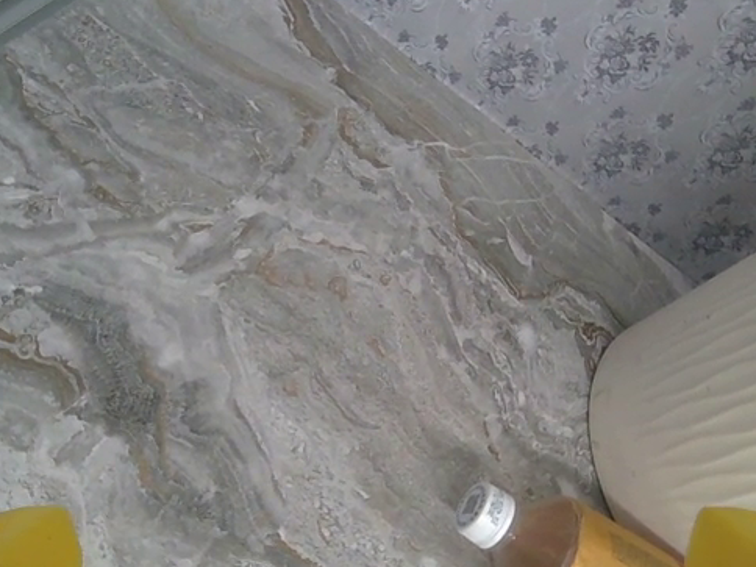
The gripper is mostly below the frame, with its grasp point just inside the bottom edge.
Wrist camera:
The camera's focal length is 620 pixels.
Input: how far forward must the claw go to be level with the white cap
Output: 16.4 centimeters
Input: Tell me whether the white cap is left or right of the end effector.
Output: Right
